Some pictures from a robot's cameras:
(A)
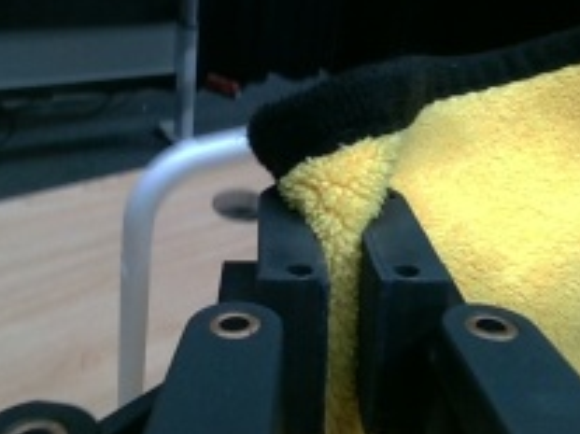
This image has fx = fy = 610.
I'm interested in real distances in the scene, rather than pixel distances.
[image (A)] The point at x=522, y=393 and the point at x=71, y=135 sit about 6.4ft from each other.
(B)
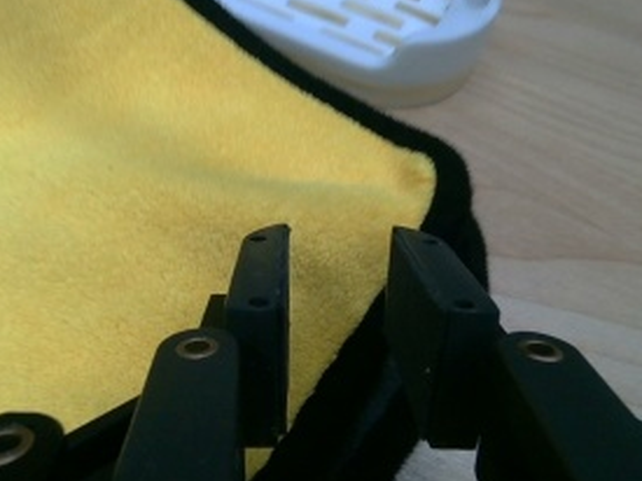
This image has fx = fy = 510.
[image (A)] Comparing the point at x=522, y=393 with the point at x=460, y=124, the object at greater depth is the point at x=460, y=124.
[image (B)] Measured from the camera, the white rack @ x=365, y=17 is 0.5ft away.
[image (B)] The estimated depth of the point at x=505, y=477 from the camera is 0.2ft.
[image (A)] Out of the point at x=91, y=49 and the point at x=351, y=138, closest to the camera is the point at x=351, y=138.
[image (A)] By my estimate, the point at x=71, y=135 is 6.1ft from the camera.
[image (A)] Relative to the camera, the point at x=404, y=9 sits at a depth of 4.5ft.
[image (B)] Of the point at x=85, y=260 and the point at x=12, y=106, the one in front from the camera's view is the point at x=85, y=260.
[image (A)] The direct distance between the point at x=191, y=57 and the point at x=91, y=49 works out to 0.9ft.
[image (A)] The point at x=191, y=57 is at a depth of 5.7ft.
